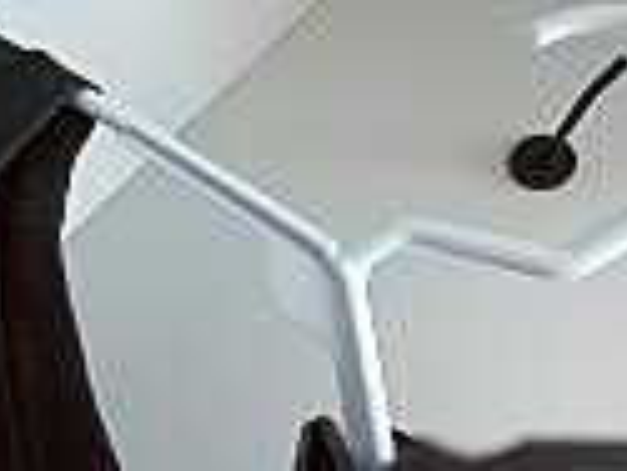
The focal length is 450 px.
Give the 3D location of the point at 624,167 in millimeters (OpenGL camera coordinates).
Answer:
(198, 43, -312)

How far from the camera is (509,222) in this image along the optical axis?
0.309 metres

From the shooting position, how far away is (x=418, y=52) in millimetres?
358

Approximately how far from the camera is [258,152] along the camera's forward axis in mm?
359

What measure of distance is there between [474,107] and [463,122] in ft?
0.044

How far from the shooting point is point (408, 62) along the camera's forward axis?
0.357 metres

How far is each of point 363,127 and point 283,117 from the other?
2.56 inches

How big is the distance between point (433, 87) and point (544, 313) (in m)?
0.176

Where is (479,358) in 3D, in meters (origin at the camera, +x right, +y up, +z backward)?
(0.100, -0.075, -0.285)

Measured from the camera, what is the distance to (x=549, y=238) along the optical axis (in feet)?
0.995

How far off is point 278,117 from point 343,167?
2.79 inches

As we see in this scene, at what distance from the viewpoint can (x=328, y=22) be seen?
37.8cm

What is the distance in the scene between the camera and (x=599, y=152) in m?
0.317

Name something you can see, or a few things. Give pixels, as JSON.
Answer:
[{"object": "hanger", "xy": [353, 303]}]

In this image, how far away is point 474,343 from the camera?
28.8 cm
